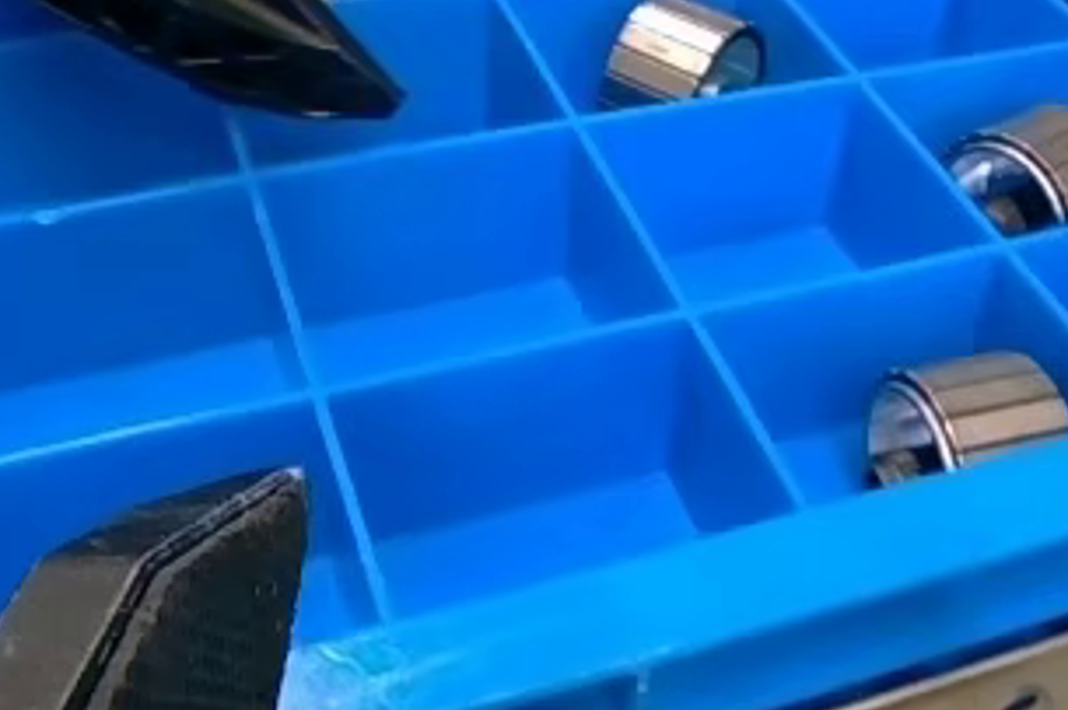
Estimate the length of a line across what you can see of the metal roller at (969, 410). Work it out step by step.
Actual size ≈ 2.8 cm
Opposite edges: (871, 432), (1059, 391)
Apparent size = √((1059 - 871)² + (432 - 391)²) = 192 px
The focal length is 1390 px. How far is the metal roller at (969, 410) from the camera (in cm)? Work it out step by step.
Depth = focal length × actual size / apparent size = 1390 × 2.8 / 192 = 20.3 cm
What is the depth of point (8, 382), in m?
0.217
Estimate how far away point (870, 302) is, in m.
0.214
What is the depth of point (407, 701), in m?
0.132
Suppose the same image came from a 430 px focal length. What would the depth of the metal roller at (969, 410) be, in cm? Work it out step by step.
Depth = focal length × actual size / apparent size = 430 × 2.8 / 192 = 6.3 cm
